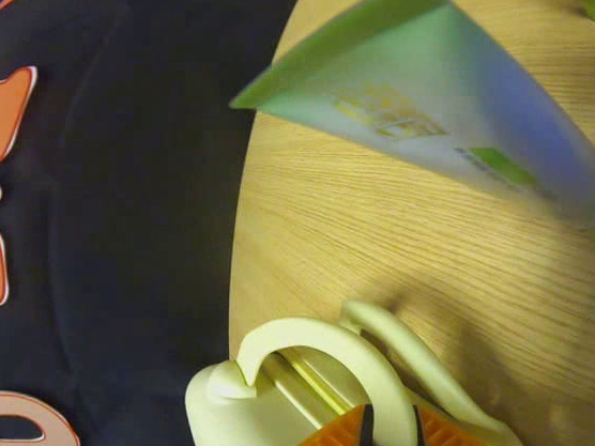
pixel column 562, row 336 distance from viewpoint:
13.7 centimetres.
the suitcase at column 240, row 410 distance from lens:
17.4 centimetres.
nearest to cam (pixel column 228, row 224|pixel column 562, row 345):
Pixel column 562, row 345.
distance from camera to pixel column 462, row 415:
13.0 centimetres.
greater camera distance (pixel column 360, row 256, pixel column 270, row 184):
Pixel column 270, row 184.
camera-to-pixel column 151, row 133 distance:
55.9 centimetres.
